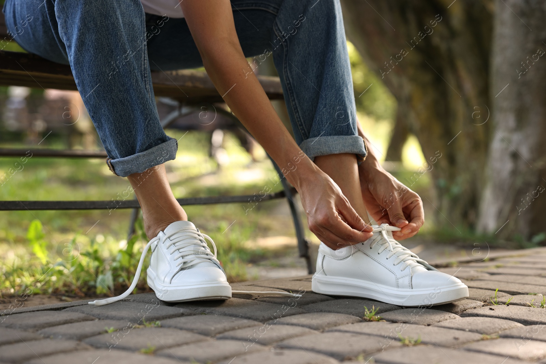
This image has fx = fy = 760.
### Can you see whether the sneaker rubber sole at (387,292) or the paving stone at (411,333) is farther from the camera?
sneaker rubber sole

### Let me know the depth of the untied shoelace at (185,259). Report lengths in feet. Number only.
4.2

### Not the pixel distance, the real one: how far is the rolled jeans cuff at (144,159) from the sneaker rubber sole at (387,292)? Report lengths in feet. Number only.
1.5

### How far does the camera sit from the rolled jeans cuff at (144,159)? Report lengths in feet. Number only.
4.2

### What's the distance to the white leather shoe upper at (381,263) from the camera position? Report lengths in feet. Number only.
4.3

